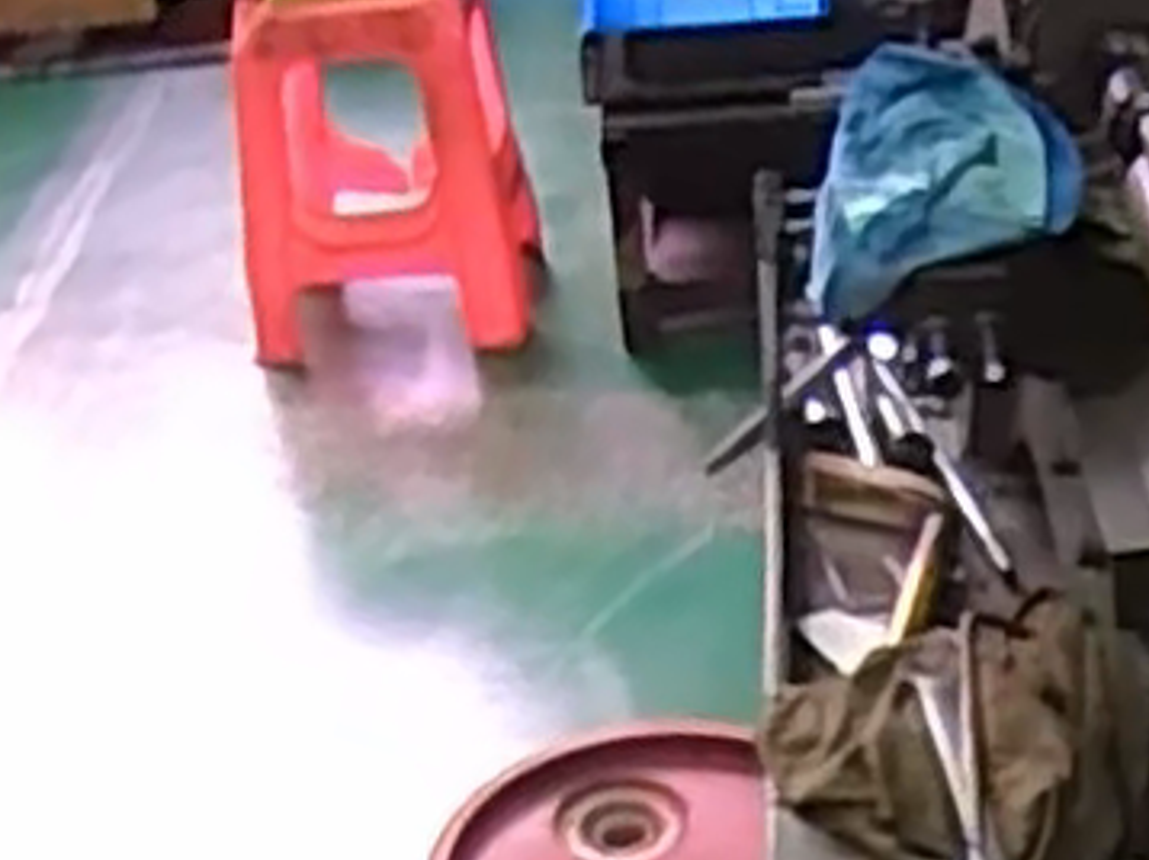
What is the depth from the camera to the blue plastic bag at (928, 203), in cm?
100.8
